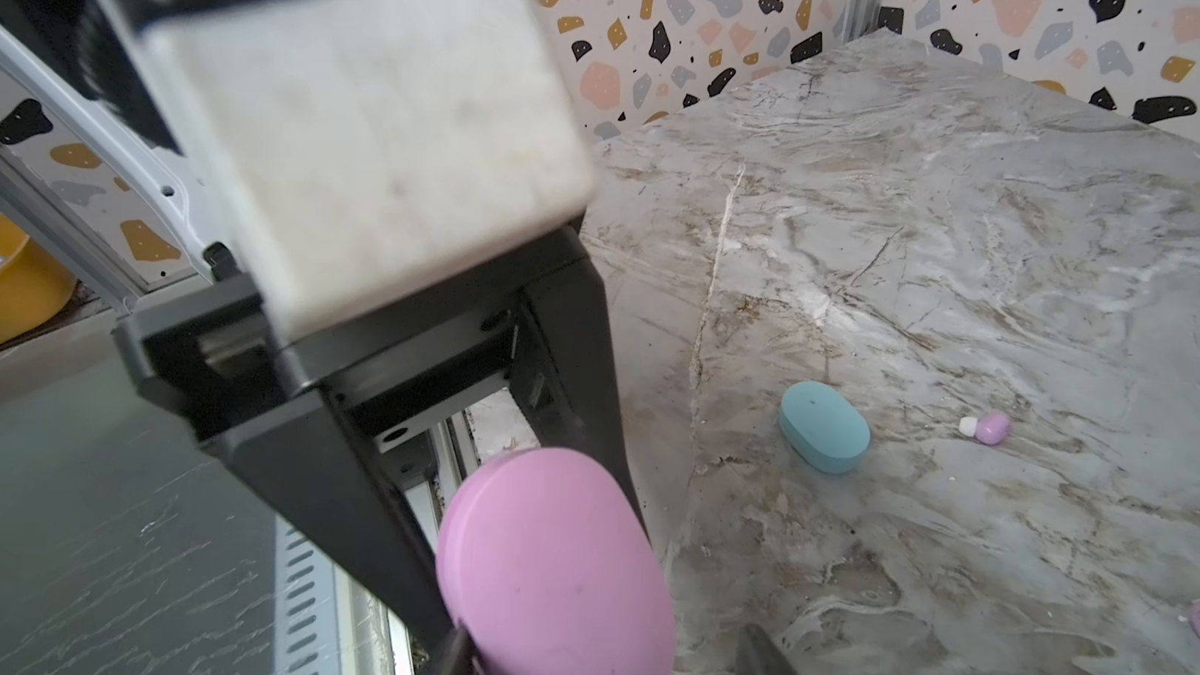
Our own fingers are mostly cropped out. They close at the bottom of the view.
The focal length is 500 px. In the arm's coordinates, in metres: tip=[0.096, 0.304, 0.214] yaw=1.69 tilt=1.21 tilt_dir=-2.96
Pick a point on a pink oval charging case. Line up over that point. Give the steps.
Pink oval charging case: at (554, 588)
Where the gripper would land: (607, 669)
Offset right in the image ~ -0.008 m
Offset up in the image ~ 0.009 m
Image right, in the arm's axes = (cos(yaw), sin(yaw)) = (cos(1.69), sin(1.69)) = (-0.119, 0.993)
Image up, in the arm's axes = (-sin(yaw), cos(yaw)) = (-0.993, -0.119)
Move = offset right * image right + offset up * image up = -0.008 * (-0.119, 0.993) + 0.009 * (-0.993, -0.119) = (-0.008, -0.009) m
Goal = tip + move = (0.096, 0.304) + (-0.008, -0.009) = (0.088, 0.295) m
Length of the move = sqrt((-0.008)**2 + (-0.009)**2) = 0.012 m
Lined up before the move (within 0.02 m)? 0.012 < 0.02, so yes
